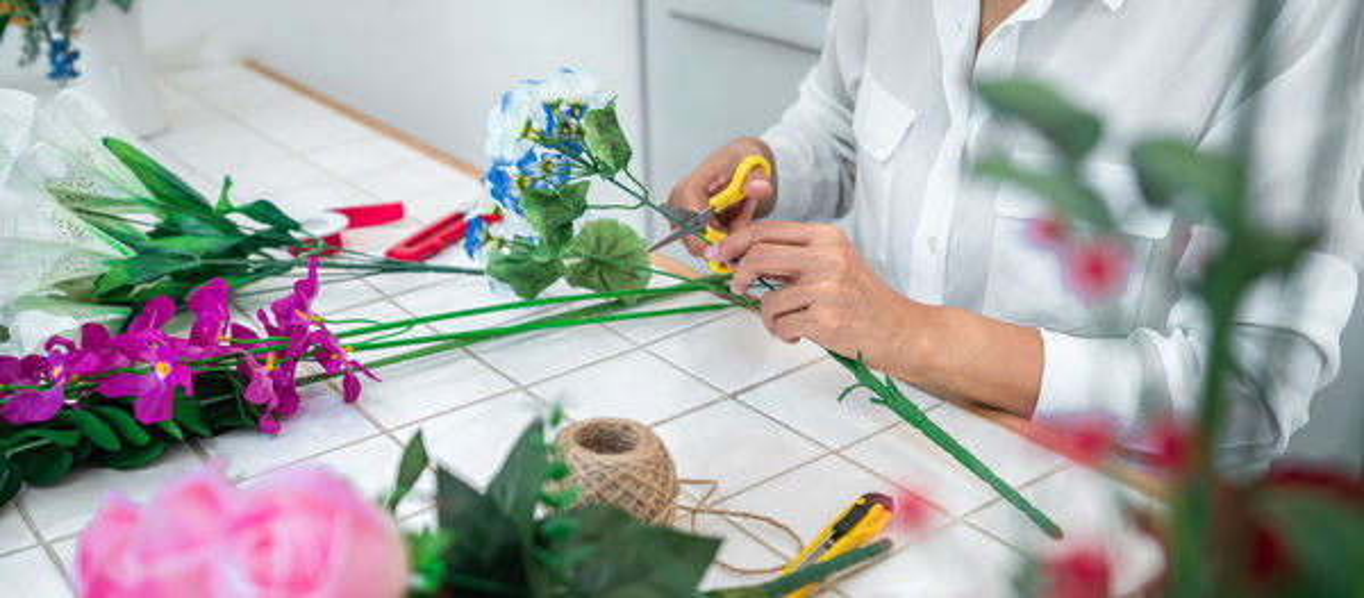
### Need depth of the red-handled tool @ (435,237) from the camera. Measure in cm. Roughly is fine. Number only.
163

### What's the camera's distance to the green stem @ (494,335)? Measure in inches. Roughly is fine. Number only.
55

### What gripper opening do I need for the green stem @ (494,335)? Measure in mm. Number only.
5

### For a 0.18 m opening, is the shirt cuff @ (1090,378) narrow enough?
yes

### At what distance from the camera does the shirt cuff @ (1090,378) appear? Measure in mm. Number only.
1310

